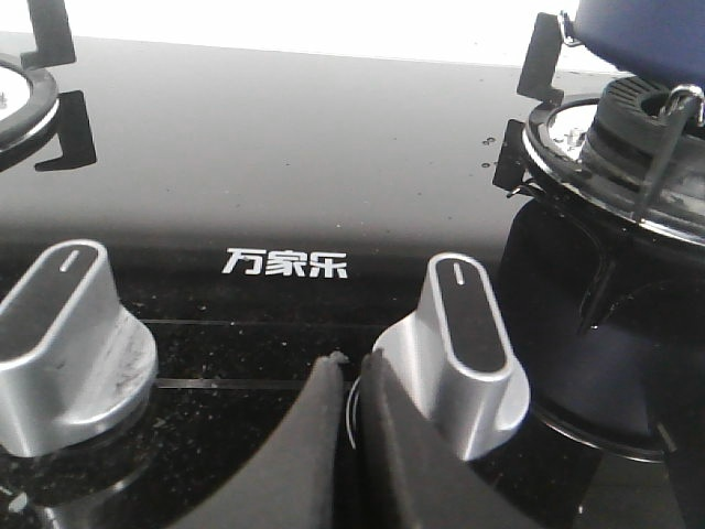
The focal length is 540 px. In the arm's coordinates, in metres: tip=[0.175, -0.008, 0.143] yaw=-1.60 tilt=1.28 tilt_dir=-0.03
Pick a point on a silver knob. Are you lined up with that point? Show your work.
Silver knob: pixel (463, 353)
Going straight down, the gripper lands at: (346, 486)
Gap right in the image ≈ 0.025 m
Gap up in the image ≈ 0.010 m
Image right, in the arm's axes = (cos(yaw), sin(yaw)) = (cos(-1.60), sin(-1.60)) = (-0.029, -1.000)
Image up, in the arm's axes = (-sin(yaw), cos(yaw)) = (1.000, -0.029)
Move = gap right × image right + gap up × image up = 0.025 × (-0.029, -1.000) + 0.010 × (1.000, -0.029) = (0.009, -0.025) m
Goal = tip + move = (0.175, -0.008) + (0.009, -0.025) = (0.184, -0.033) m
Distance to move = √(0.009² + (-0.025)²) = 0.027 m
Lined up (within 0.02 m)? 0.027 ≥ 0.02, so no
